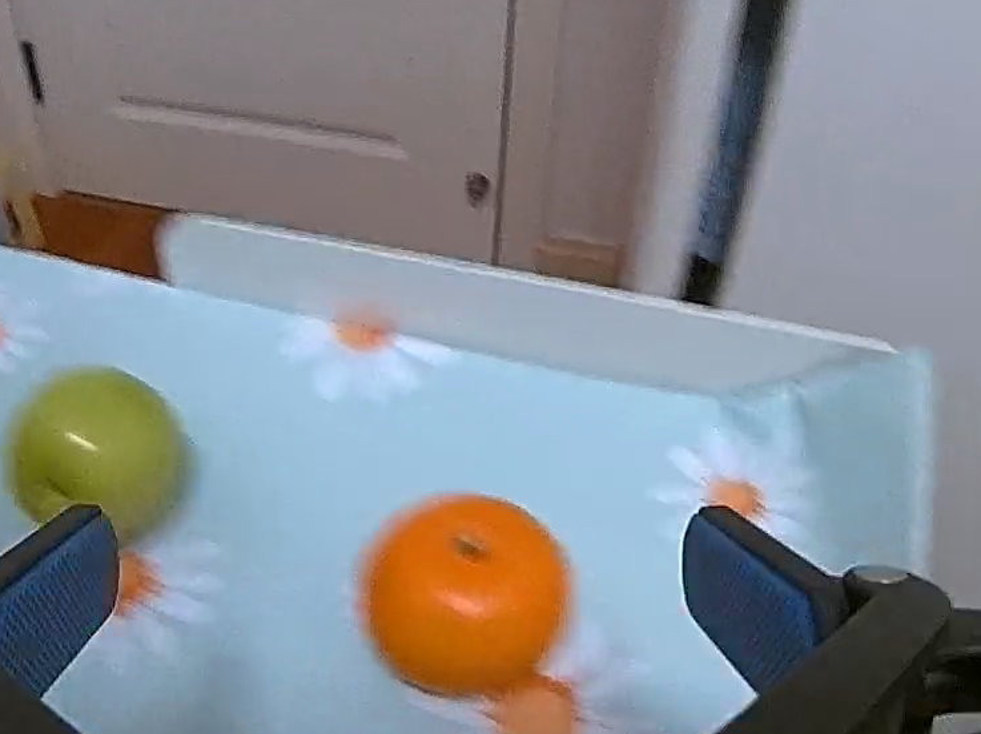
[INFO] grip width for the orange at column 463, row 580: 0.056 metres
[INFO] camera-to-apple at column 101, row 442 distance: 0.281 metres
